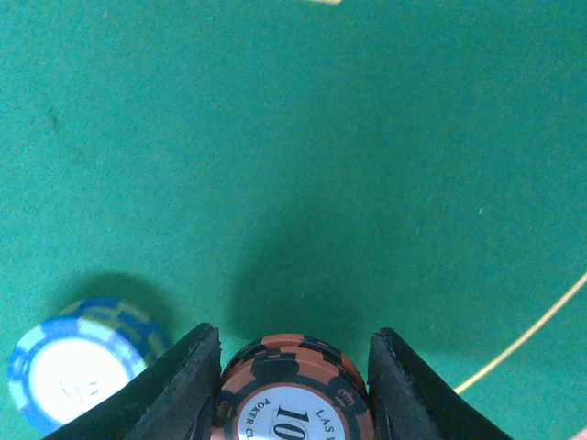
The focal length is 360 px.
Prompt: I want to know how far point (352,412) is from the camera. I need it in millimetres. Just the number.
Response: 80

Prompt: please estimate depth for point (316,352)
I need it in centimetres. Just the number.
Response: 8.4

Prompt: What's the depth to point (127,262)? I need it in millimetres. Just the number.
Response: 102

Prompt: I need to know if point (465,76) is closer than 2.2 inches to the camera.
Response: no

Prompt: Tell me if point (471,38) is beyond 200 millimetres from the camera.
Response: no

